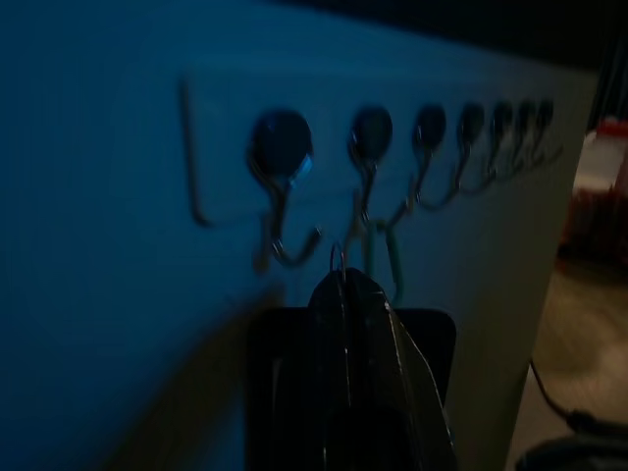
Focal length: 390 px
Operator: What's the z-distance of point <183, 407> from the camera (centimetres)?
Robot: 11.5 cm
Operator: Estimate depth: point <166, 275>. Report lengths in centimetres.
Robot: 10.2 cm
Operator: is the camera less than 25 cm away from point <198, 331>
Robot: Yes
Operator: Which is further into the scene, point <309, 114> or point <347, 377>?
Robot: Point <309, 114>
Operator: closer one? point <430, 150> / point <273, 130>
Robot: Point <273, 130>
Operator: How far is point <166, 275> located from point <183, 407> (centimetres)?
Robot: 4.3 cm
